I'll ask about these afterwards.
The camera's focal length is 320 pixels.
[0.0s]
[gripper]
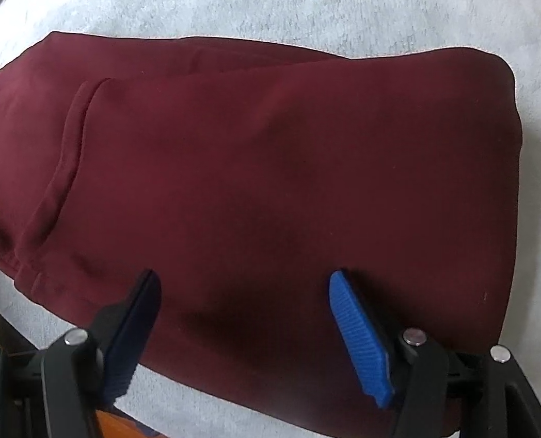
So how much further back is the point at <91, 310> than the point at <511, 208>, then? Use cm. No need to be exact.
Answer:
5
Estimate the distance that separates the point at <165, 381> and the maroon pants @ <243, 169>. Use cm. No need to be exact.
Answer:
13
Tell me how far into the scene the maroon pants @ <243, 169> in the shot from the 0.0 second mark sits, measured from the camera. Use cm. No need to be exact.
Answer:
14
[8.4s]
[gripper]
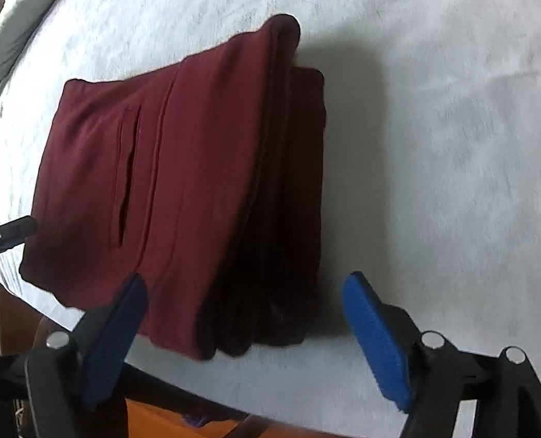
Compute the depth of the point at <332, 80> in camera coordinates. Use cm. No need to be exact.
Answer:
20
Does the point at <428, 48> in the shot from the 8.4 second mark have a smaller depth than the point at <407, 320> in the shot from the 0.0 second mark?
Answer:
no
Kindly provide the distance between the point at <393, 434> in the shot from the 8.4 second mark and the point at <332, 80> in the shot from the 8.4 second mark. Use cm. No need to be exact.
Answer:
24
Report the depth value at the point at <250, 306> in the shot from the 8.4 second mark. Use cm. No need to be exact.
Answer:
17
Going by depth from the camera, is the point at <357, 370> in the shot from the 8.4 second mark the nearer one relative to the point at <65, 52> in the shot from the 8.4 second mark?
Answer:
yes
